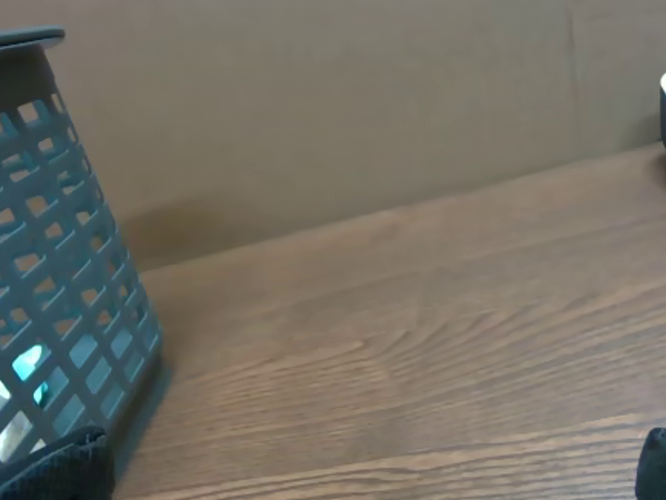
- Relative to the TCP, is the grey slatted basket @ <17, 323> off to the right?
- no
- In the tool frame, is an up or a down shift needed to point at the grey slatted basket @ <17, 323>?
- down
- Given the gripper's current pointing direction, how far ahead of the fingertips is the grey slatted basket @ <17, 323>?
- 170 mm
